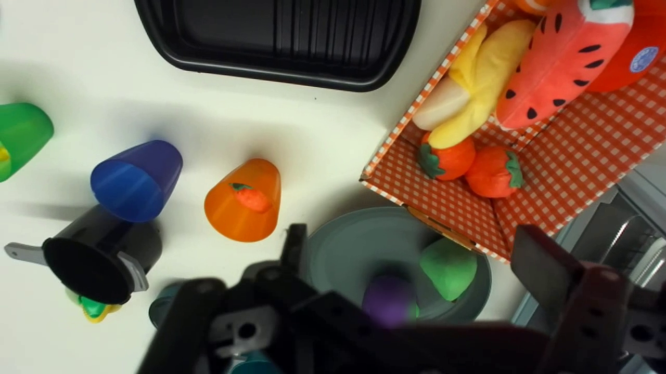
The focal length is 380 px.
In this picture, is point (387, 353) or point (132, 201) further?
point (132, 201)

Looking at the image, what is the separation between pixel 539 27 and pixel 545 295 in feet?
0.696

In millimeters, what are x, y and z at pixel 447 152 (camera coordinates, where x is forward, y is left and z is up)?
(356, -105, 33)

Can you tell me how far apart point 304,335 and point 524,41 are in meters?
0.311

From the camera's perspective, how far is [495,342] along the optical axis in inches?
3.56

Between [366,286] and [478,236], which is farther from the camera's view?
[366,286]

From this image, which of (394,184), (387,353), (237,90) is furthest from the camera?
(237,90)

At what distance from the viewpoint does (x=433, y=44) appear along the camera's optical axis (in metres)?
0.363

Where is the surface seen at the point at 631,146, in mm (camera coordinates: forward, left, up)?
(307, -238, 33)

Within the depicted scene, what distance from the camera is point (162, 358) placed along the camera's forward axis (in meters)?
0.084

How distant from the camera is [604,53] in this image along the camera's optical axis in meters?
0.242

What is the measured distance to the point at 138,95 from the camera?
42.2 cm

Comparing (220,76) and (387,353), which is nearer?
(387,353)

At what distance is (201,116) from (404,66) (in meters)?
0.228

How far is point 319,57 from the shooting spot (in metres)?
0.380

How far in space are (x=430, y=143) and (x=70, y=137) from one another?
41.9 centimetres

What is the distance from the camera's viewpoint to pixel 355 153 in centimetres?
43.3

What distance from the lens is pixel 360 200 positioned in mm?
466

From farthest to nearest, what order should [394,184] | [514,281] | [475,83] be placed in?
[514,281] > [394,184] > [475,83]

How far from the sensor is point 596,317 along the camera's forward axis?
0.090 m

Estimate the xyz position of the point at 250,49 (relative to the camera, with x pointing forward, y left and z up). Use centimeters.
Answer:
(38.4, 8.5, 13.9)

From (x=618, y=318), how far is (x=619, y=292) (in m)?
0.020

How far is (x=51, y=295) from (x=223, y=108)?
0.486 m
